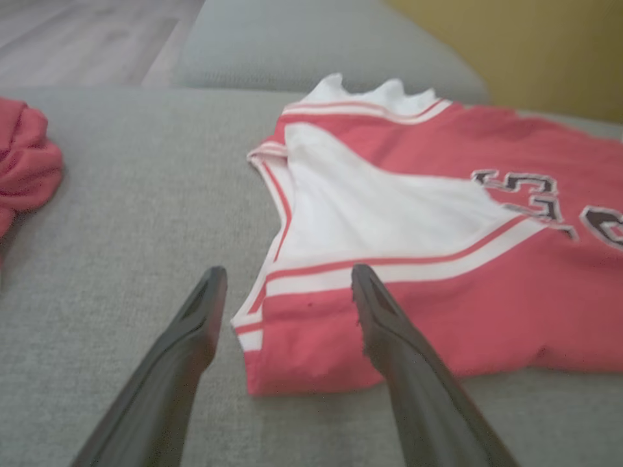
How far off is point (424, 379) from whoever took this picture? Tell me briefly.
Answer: 6.6 centimeters.
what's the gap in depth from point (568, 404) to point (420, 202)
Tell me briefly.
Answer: by 5.5 centimeters
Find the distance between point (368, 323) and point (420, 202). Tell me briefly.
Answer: Around 12.6 centimeters.
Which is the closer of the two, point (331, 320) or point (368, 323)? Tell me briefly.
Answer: Point (368, 323) is in front.
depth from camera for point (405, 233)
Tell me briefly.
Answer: That's 17.4 centimeters.
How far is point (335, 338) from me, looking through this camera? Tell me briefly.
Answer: Looks like 12.5 centimeters.
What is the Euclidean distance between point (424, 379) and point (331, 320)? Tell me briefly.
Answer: It's about 6.7 centimeters.
